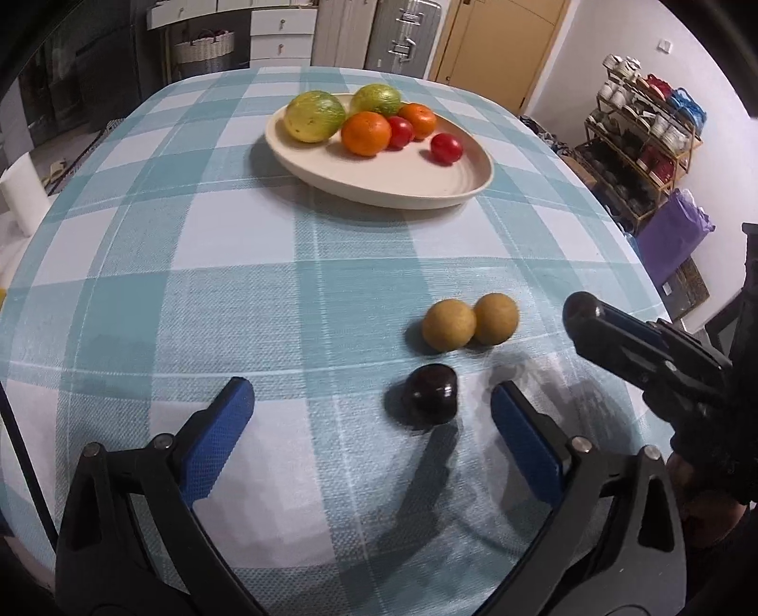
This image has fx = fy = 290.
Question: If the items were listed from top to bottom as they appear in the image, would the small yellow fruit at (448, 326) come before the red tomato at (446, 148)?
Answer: No.

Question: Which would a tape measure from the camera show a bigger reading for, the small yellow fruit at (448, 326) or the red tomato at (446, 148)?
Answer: The red tomato.

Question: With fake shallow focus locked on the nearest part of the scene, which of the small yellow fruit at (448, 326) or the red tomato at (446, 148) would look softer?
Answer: The red tomato.

